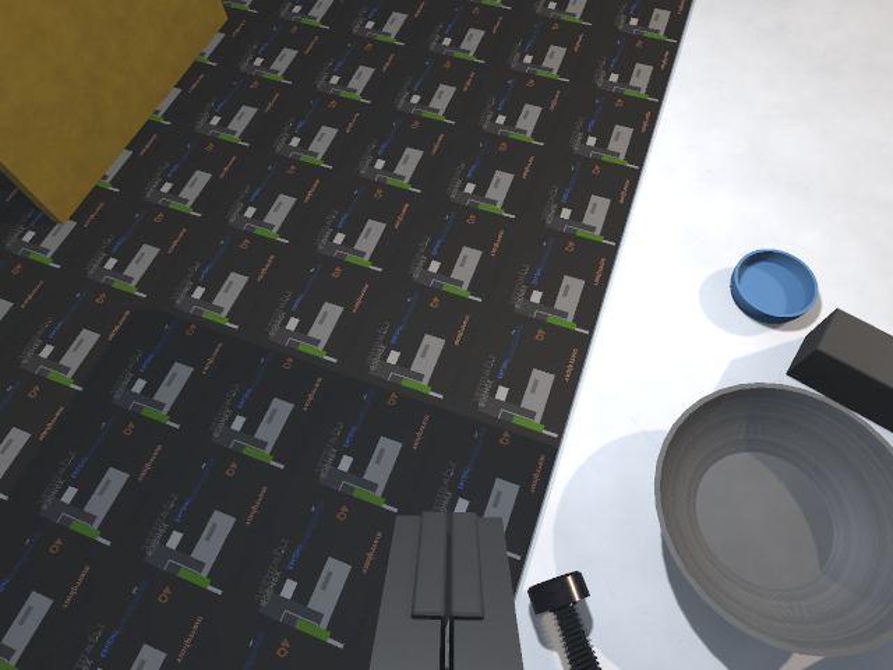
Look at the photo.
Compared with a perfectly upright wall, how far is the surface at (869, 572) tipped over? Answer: 44°
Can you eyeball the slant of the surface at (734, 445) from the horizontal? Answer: 33°
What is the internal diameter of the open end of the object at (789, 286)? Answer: 1.9 in
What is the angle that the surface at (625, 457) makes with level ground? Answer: 0°
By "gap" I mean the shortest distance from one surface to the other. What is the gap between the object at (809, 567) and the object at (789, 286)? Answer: 2.4 in
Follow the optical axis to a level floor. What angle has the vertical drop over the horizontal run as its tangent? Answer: 63°
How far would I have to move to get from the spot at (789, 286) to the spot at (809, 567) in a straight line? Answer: 7.1 in
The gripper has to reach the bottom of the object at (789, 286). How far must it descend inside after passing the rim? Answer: 0.4 in
